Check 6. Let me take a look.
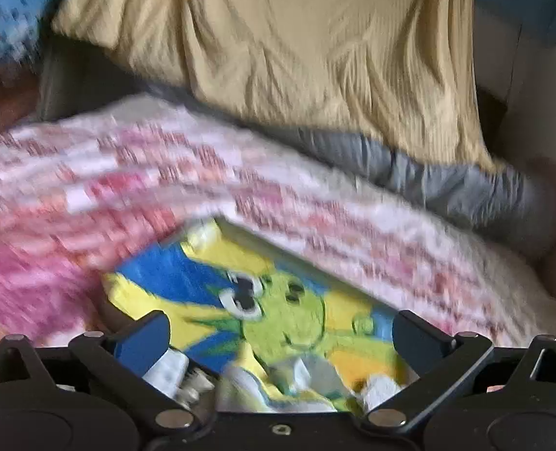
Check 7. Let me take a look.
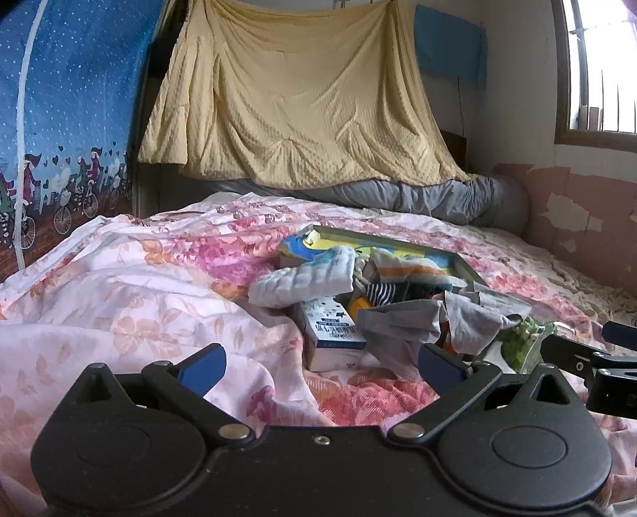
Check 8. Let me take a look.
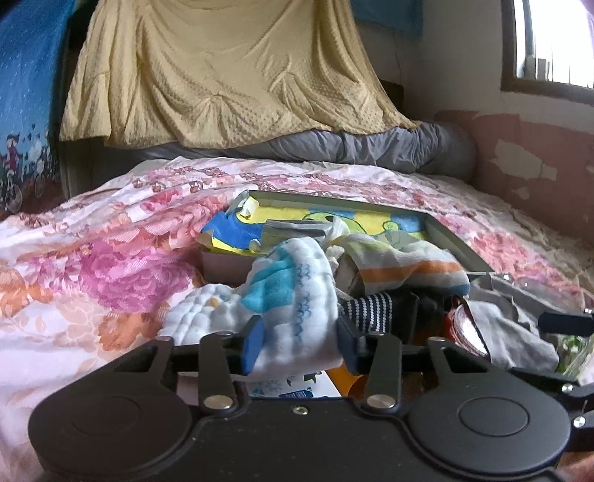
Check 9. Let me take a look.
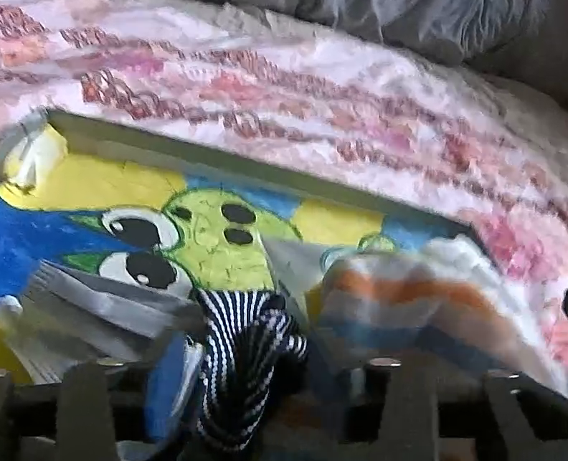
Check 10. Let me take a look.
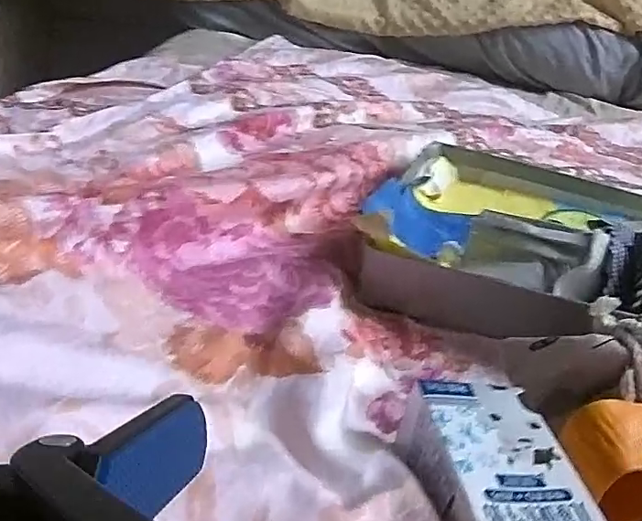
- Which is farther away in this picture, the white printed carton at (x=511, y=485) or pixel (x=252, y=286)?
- The farther one is pixel (x=252, y=286).
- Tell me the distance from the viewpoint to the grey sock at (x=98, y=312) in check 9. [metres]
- Estimated at 0.217 meters.
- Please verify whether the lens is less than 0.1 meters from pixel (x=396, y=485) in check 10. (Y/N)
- N
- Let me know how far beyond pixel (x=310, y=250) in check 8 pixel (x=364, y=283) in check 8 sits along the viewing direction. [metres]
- Around 0.036 meters deeper.
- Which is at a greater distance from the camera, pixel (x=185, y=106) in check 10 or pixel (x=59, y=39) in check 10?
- That's pixel (x=59, y=39) in check 10.
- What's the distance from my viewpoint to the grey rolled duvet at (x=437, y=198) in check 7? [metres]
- Approximately 1.269 meters.
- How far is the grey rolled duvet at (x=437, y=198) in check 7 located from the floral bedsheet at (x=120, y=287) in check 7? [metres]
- About 1.314 meters.
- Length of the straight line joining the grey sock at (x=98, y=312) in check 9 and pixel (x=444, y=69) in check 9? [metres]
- Just about 0.984 meters.
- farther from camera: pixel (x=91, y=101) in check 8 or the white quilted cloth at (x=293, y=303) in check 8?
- The more distant is pixel (x=91, y=101) in check 8.
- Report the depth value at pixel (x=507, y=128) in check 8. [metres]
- It's 0.934 meters away.
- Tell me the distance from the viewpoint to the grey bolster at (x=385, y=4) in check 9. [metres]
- Roughly 0.988 meters.
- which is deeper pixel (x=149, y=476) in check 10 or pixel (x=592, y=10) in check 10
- That would be pixel (x=592, y=10) in check 10.
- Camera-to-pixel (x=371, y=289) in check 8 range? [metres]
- Its depth is about 0.219 meters.
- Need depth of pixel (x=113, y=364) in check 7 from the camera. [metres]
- Roughly 0.141 meters from the viewpoint.
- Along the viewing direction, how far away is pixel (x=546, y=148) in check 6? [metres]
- Approximately 1.276 meters.
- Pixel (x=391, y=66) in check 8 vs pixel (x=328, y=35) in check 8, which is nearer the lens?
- Pixel (x=328, y=35) in check 8 is the nearer one.
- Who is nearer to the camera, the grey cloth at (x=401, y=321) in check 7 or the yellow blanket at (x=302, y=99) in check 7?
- Looks like the grey cloth.
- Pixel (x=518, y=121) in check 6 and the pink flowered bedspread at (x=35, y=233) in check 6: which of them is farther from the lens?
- Pixel (x=518, y=121) in check 6 is more distant.
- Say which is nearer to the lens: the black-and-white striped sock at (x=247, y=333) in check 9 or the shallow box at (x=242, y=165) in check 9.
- I'd say the black-and-white striped sock.
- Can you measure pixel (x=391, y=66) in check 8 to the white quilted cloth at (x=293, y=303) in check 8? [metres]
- Roughly 2.085 meters in a straight line.
